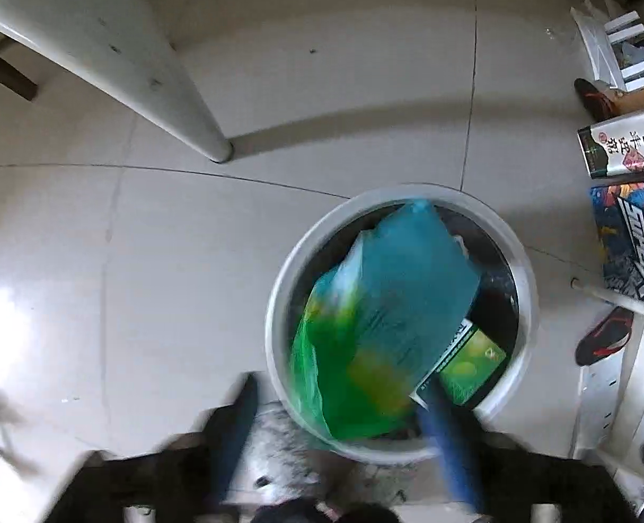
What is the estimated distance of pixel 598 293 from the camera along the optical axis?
17.86 inches

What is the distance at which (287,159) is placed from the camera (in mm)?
500

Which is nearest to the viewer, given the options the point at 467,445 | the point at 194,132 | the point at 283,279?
the point at 467,445

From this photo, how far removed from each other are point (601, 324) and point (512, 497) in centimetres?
78.1

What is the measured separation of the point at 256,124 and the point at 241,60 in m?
0.139

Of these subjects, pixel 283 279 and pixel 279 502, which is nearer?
pixel 283 279

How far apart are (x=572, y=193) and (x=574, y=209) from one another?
0.113 ft

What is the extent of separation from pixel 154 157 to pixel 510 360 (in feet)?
1.945

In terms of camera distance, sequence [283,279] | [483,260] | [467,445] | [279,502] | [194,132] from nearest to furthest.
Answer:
1. [467,445]
2. [283,279]
3. [483,260]
4. [194,132]
5. [279,502]

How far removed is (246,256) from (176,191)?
0.166 meters

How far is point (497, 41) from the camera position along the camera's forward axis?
497 mm

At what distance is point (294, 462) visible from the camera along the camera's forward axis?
1.436 feet

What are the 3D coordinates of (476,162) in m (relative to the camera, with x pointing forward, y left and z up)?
(0.512, -0.271, 0.183)

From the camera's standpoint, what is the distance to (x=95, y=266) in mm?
494

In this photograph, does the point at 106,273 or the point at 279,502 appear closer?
the point at 279,502

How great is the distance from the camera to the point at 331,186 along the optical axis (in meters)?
0.505

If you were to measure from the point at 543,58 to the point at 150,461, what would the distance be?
87.9 cm

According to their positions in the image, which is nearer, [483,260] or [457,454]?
[457,454]

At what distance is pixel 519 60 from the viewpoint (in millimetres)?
501

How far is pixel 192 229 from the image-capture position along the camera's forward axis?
0.499 meters

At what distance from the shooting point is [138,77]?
0.597ft

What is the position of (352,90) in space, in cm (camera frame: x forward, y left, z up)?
(49.7, -4.8, 29.4)

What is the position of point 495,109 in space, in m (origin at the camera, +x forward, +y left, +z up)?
(0.507, -0.325, 0.302)
